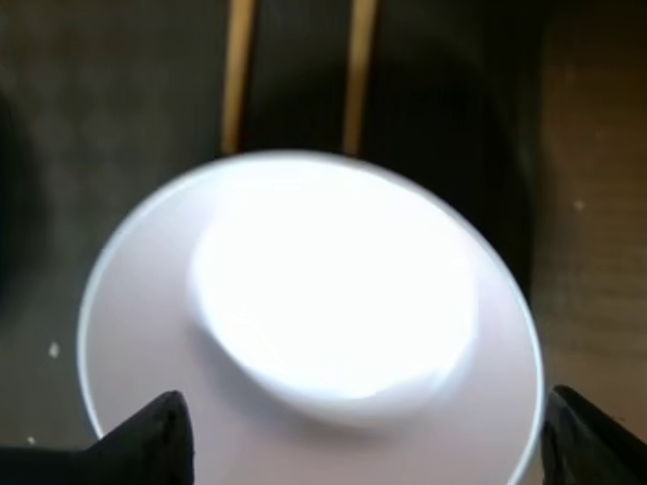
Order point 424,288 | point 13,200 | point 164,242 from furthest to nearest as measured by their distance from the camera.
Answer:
point 13,200, point 424,288, point 164,242

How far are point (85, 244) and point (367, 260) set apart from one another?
3.84 inches

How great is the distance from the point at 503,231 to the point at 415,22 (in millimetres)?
67

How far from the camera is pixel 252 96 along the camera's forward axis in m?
0.182

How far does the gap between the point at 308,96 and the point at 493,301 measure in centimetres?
8.1

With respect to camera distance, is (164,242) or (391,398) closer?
(164,242)

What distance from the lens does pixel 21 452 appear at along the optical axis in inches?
9.22

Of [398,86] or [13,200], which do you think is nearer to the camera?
[398,86]

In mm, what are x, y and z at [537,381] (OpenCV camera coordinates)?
(51, 33, 139)

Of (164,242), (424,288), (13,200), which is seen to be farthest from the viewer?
(13,200)

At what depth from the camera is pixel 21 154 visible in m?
0.202

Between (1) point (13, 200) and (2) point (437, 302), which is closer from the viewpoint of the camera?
(2) point (437, 302)

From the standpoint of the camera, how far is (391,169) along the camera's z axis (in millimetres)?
181

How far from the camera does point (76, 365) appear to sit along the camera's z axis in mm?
219

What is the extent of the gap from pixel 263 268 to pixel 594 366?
0.363 feet

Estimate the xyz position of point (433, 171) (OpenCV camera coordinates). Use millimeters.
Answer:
(33, -22, 178)

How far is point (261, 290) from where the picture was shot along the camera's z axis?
0.633 ft

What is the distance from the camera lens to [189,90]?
0.185 meters

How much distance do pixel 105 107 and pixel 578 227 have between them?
153 mm

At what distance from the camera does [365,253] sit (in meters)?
0.180

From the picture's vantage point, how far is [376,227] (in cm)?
17.4

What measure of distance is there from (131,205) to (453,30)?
0.116m

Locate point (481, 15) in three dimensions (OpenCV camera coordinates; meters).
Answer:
(0.045, -0.065, 0.165)
